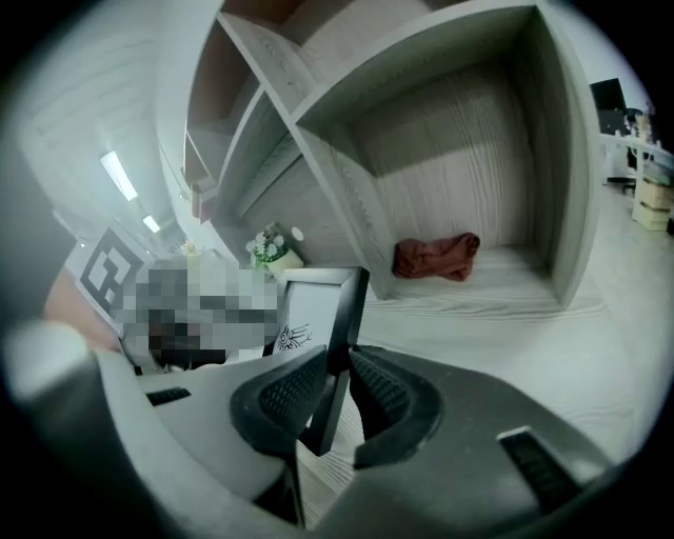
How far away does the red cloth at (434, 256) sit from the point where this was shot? Approximately 23.1 centimeters
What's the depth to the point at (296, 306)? Approximately 14.9 centimeters
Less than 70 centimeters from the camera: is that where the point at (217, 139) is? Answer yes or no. Yes
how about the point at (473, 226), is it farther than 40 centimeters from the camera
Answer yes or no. No
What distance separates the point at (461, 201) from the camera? Approximately 20.3 centimeters
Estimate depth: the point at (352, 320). Approximately 11.4 centimeters
